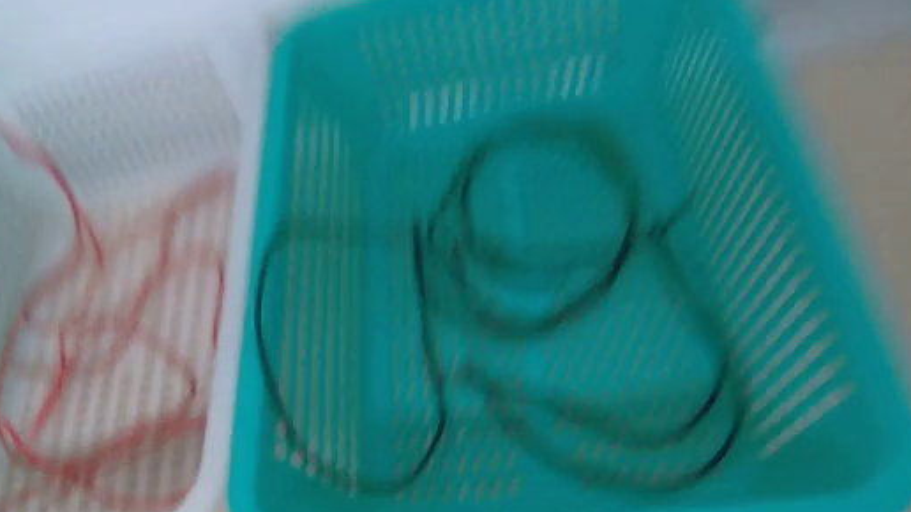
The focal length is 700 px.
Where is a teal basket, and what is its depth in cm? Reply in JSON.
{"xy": [560, 325], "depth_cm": 39.9}
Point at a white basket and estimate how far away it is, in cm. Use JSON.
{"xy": [133, 131], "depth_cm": 52.6}
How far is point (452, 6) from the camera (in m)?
0.441
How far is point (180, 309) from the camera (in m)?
0.481
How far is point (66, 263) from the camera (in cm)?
53.6
